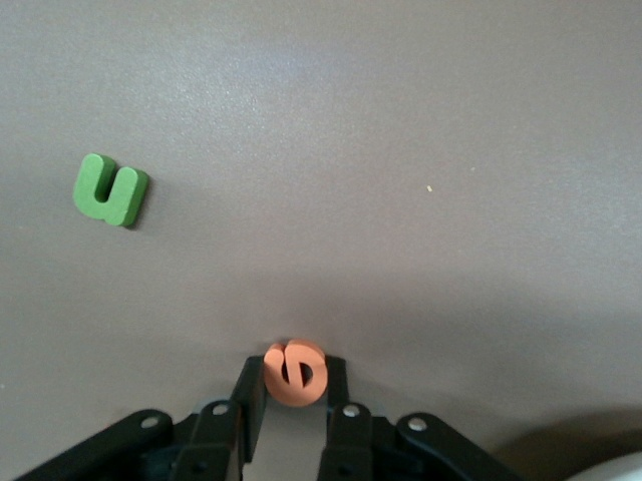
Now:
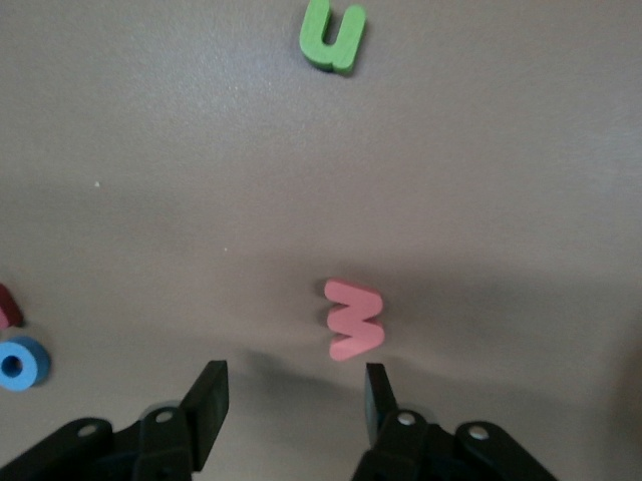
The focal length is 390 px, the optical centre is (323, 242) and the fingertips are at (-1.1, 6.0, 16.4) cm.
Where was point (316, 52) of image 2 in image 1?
[89, 208]
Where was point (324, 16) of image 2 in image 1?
[97, 174]
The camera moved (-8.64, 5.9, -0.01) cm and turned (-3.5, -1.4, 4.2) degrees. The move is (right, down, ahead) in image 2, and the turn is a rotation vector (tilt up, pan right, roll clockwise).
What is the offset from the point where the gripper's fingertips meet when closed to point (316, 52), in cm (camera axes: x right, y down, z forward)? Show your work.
Same point in image 1: (89, 208)
Lens distortion: small
Corrected for the turn = (89, 208) rotated by (3.5, 1.4, -4.2) degrees = (98, 201)
Parallax in x = 98 - 316 = -218 px
Pixels from centre = 98 - 323 = -225 px
Depth = (focal length · move right - pixels from centre · move ahead) / parallax = (390 · (-8.64) - (-225) · (-0.01)) / (-218) = (-3369.6 - 2.25) / (-218) = -3371.85 / (-218) = 15.5 cm
Right of the camera = (x - centre x) · depth / focal length = (316 - 323) · 15.5 / 390 = -0.3 cm
Down from the camera = (y - centre y) · depth / focal length = (52 - 242) · 15.5 / 390 = -7.6 cm
From the fingertips = (right, down, depth) - fingertips = (-0.3, -7.6, 15.5) - (-1.1, 6.0, 16.4) = (0.8, -13.6, -0.9) cm
Would closing now pinch that exact spot? no
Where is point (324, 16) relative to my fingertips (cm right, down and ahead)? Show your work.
Same point in image 1: (97, 174)
Lens distortion: small
Corrected for the turn = (97, 174) rotated by (3.5, 1.4, -4.2) degrees = (102, 167)
Parallax in x = 102 - 324 = -222 px
Pixels from centre = 102 - 323 = -221 px
Depth = (focal length · move right - pixels from centre · move ahead) / parallax = (390 · (-8.64) - (-221) · (-0.01)) / (-222) = (-3369.6 - 2.21) / (-222) = -3371.81 / (-222) = 15.2 cm
Right of the camera = (x - centre x) · depth / focal length = (324 - 323) · 15.2 / 390 = 0.0 cm
Down from the camera = (y - centre y) · depth / focal length = (16 - 242) · 15.2 / 390 = -8.8 cm
From the fingertips = (right, down, depth) - fingertips = (0.0, -8.8, 15.2) - (-1.1, 6.0, 16.4) = (1.1, -14.8, -1.2) cm
Would closing now pinch that exact spot? no
